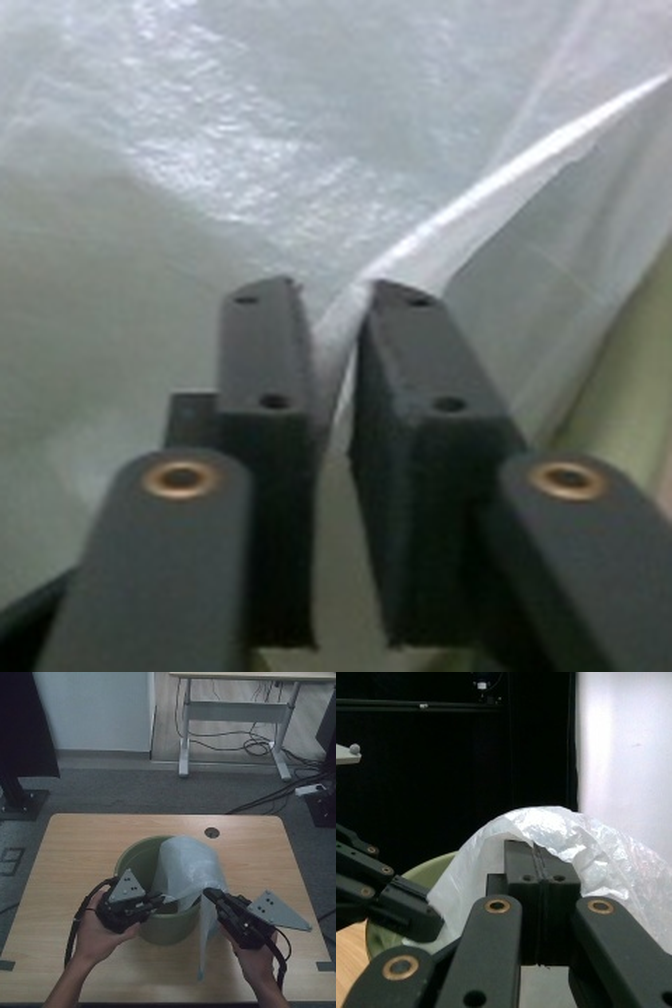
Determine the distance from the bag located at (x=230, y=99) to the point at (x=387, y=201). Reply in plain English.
The actual distance between the bag located at (x=230, y=99) and the point at (x=387, y=201) is close to 0.034 metres.

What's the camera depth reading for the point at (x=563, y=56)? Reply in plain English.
The depth of the point at (x=563, y=56) is 0.146 metres.

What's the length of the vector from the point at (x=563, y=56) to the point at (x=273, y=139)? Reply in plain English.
The distance from the point at (x=563, y=56) to the point at (x=273, y=139) is 0.050 metres.

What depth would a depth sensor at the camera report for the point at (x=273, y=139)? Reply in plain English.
The z-distance from the camera to the point at (x=273, y=139) is 0.149 metres.

